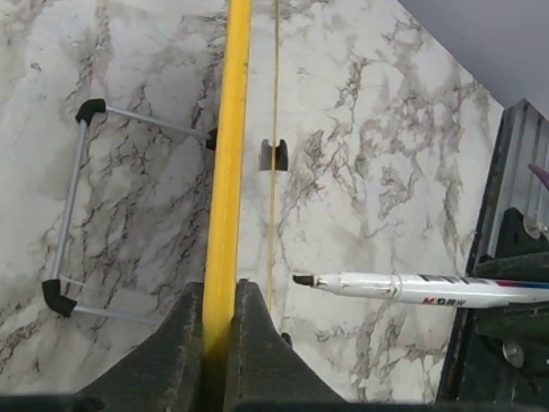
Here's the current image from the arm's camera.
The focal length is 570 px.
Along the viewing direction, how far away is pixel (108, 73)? 17.1 in
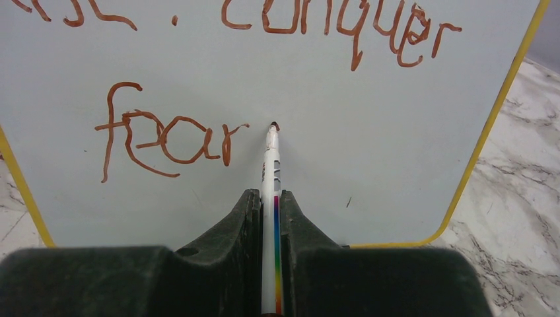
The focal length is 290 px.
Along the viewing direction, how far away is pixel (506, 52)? 7.5 in
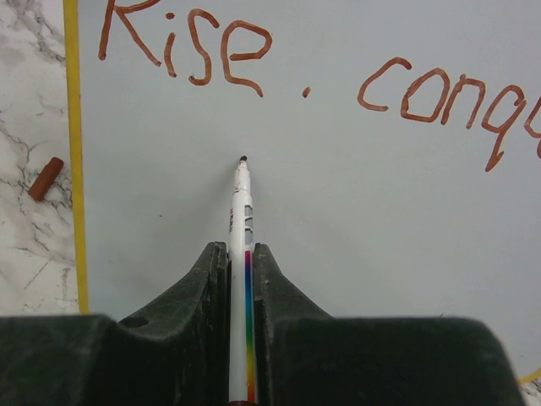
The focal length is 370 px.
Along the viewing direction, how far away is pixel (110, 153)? 7.6 in
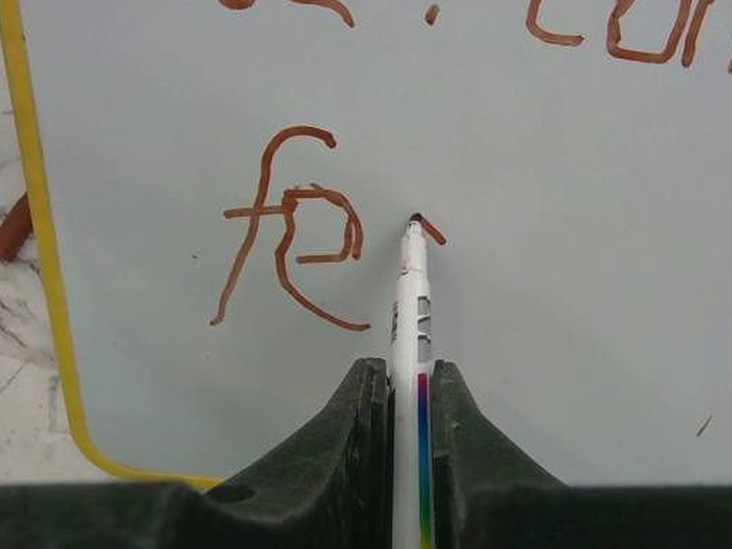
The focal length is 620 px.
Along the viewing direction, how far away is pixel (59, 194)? 8.1 in
